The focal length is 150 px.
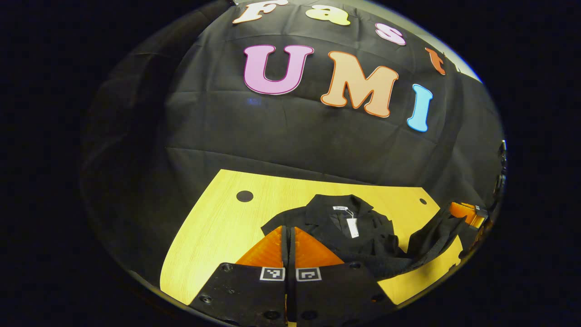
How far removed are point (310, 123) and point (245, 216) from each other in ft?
1.485

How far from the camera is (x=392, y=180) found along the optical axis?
25.64 inches

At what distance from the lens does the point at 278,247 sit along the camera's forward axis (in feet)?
0.311

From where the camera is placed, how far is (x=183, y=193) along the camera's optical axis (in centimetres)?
69.6

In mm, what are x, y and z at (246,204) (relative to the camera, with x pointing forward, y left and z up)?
(376, 123, -124)

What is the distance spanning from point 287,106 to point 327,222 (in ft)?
1.602

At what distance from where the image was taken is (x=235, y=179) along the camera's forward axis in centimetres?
47.0

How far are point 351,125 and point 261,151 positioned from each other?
415 mm

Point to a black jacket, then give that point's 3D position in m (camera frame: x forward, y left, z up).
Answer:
(358, 236), at (0.296, -0.174, -0.206)

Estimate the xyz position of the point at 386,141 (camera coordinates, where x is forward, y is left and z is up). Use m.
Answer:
(0.556, -0.450, 0.128)

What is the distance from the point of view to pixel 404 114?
473 millimetres

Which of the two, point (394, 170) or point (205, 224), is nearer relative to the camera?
point (205, 224)

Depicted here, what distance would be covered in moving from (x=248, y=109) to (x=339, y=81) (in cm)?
39.5

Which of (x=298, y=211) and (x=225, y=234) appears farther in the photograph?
(x=298, y=211)

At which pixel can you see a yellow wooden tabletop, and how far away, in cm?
(218,222), 29.4 cm

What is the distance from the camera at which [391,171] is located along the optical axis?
628mm

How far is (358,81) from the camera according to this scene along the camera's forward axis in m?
0.439

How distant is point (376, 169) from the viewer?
25.00 inches
